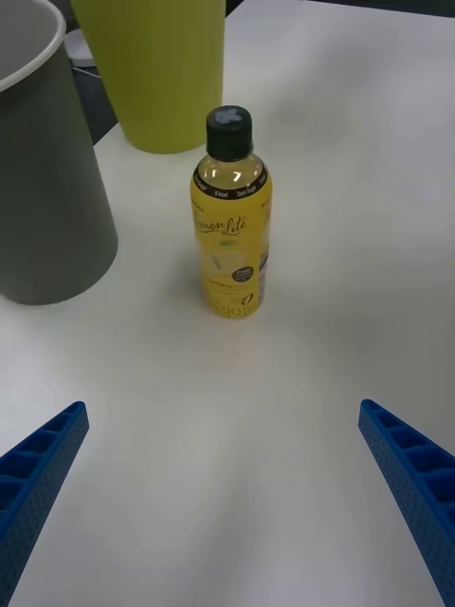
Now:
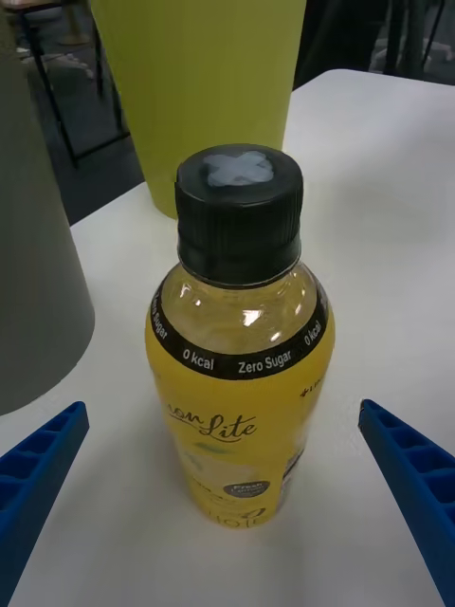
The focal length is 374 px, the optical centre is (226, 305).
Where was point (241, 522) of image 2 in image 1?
[241, 308]
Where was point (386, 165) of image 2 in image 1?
[302, 88]
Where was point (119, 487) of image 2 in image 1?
[167, 313]
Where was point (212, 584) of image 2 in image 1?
[231, 343]
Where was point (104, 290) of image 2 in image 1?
[116, 211]
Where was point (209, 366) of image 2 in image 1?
[226, 195]
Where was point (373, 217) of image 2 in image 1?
[296, 131]
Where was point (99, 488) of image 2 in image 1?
[156, 317]
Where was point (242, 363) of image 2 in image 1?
[238, 192]
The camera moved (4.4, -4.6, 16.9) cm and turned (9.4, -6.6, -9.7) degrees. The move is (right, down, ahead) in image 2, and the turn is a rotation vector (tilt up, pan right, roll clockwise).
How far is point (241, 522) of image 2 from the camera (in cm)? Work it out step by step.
Same point in image 1: (241, 308)
Lens distortion: small
With the camera's turn undone = (241, 308) rotated by (-9.4, 6.6, 9.7) degrees = (279, 376)
Parallax in y = 376 − 522 = -146 px
Pixels from centre = 376 − 305 = 71 px
Depth = (focal length × move down − pixels from centre × move ahead) / parallax = (374 × (-4.6) − 71 × 16.9) / (-146) = (-1720.4 − 1199.9) / (-146) = -2920.3 / (-146) = 20.0 cm
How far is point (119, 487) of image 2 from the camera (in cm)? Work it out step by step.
Same point in image 1: (167, 313)
Lens distortion: small
With the camera's turn undone = (167, 313) rotated by (-9.4, 6.6, 9.7) degrees = (204, 368)
Parallax in y = 368 − 487 = -119 px
Pixels from centre = 368 − 305 = 63 px
Depth = (focal length × move down − pixels from centre × move ahead) / parallax = (374 × (-4.6) − 63 × 16.9) / (-119) = (-1720.4 − 1064.7) / (-119) = -2785.1 / (-119) = 23.4 cm
